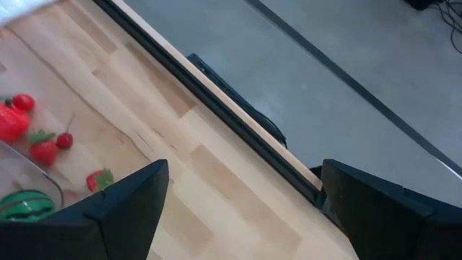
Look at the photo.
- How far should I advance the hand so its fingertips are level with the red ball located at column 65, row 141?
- Approximately 0.215 m.
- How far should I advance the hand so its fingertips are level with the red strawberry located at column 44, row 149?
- Approximately 0.198 m.
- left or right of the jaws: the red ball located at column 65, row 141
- Left.
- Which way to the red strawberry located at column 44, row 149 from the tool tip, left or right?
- Left.
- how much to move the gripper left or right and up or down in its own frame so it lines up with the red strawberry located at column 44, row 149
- Left 0.271 m; down 0.085 m.
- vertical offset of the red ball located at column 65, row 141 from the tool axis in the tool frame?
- Down 0.081 m.
